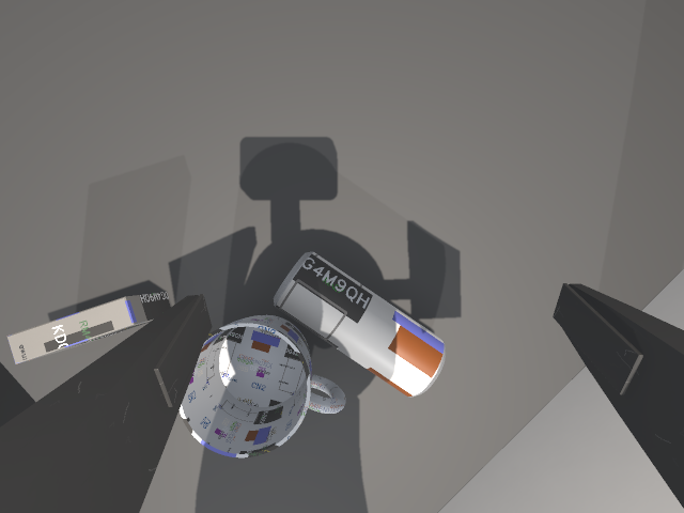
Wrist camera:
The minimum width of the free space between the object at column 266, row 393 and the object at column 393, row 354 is 0.5 cm.
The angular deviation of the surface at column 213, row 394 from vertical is 3 degrees.
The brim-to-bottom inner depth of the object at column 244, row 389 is 7.0 cm.
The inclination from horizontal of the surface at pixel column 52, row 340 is 0 degrees.
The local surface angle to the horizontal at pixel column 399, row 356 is 5 degrees.
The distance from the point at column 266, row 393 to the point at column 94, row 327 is 13.6 cm.
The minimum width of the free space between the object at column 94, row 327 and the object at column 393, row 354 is 8.9 cm.
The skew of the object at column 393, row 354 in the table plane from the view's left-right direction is 34 degrees.
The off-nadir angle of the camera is 4 degrees.
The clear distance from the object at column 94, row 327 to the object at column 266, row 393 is 4.5 cm.
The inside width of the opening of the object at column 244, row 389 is 8.0 cm.
